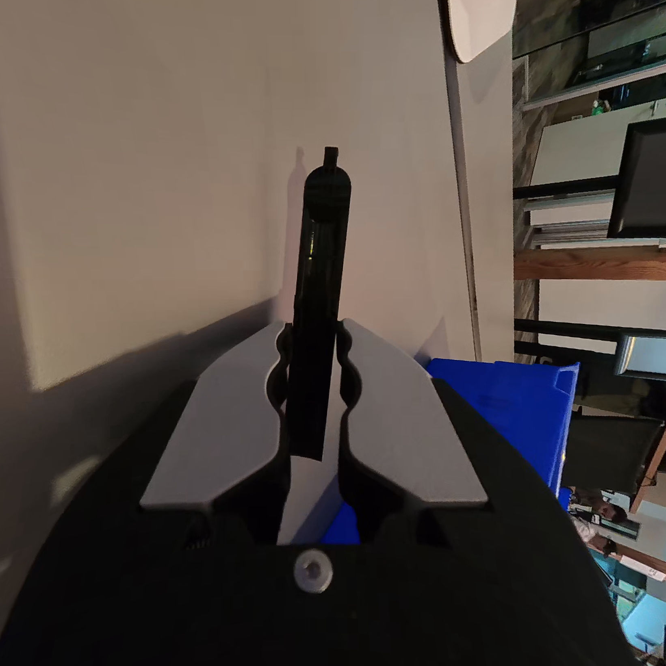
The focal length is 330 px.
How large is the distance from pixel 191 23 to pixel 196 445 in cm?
12.7

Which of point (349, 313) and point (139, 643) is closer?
point (139, 643)

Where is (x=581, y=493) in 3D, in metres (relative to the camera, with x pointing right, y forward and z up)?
(2.901, 3.927, -1.895)

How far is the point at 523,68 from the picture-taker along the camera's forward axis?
2.986 meters

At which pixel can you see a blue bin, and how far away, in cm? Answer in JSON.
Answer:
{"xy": [519, 408], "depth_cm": 22.5}

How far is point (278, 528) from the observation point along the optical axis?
16.6cm

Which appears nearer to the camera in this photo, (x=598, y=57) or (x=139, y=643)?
(x=139, y=643)

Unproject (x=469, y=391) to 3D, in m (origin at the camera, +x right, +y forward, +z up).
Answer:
(0.103, 0.253, -0.045)

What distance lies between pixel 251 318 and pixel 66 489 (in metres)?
0.082

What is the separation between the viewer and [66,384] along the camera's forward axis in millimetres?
89

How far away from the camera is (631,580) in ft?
15.860

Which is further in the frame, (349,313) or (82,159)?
(349,313)

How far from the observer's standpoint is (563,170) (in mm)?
3601

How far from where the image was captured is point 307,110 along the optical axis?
14.6 centimetres

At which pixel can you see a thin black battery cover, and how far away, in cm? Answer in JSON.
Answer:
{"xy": [322, 248], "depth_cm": 12.9}

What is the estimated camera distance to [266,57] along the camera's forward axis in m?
0.126

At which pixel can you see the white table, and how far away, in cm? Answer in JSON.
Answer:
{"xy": [181, 121], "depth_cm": 10.5}

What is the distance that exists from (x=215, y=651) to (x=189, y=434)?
0.044m

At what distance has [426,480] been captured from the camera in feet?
0.222

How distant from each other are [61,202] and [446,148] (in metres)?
0.263
